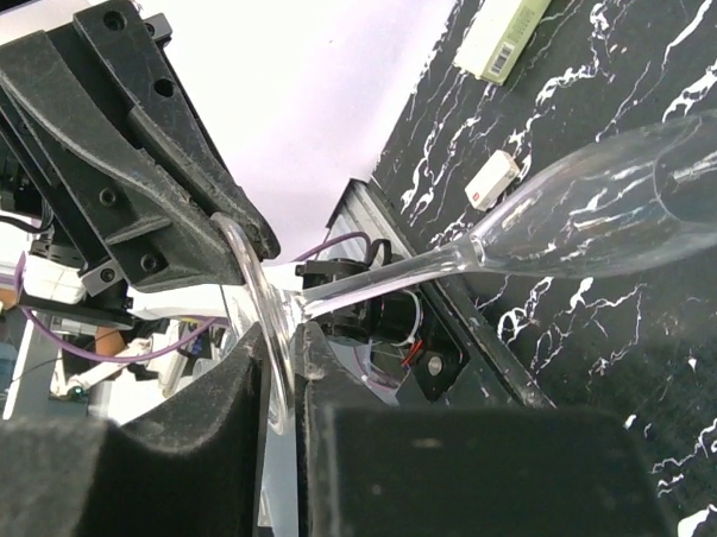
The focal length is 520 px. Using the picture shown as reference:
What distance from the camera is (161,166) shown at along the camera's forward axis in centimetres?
16.2

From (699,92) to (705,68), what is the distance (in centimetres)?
1.7

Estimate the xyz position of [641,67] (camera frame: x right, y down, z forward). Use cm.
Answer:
(22.2, -15.9, 42.7)

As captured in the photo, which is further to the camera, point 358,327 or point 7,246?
point 7,246

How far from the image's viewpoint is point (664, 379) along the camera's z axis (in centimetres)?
35.9

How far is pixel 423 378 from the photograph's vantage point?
565 millimetres

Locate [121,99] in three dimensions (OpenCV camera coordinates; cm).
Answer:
(-8.6, -6.2, 18.0)

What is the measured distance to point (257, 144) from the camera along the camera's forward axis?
0.734m

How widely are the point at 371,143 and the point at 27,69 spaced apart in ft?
2.108

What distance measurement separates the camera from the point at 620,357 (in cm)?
38.9

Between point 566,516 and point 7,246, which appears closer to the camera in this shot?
point 566,516

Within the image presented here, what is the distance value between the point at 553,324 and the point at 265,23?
500mm

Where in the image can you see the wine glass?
(636, 200)

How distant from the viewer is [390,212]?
2.335ft

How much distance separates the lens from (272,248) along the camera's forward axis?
0.153 meters

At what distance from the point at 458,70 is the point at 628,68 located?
24.1 cm

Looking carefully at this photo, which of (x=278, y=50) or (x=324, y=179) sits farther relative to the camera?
(x=324, y=179)

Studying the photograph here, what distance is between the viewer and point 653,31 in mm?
424
